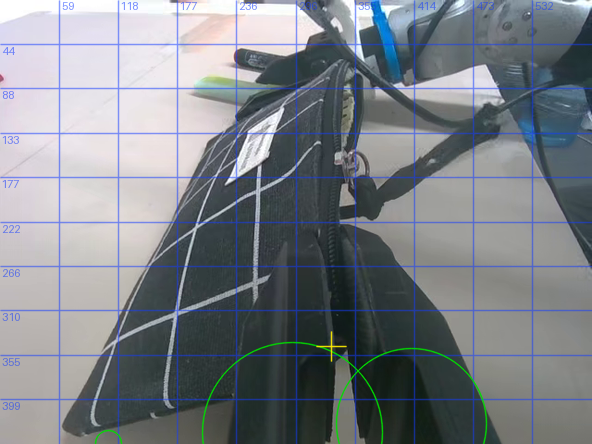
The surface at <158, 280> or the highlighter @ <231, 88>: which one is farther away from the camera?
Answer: the highlighter @ <231, 88>
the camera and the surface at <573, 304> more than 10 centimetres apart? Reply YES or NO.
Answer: YES
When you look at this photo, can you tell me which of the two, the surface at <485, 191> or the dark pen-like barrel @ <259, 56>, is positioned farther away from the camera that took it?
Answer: the dark pen-like barrel @ <259, 56>
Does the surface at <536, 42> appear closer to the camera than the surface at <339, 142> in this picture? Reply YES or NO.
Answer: NO
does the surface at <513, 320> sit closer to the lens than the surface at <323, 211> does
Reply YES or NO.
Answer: NO
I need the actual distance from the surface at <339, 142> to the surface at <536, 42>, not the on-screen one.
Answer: 23.7 centimetres
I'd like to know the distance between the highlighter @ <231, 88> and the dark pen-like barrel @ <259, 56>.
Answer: 6.6 centimetres
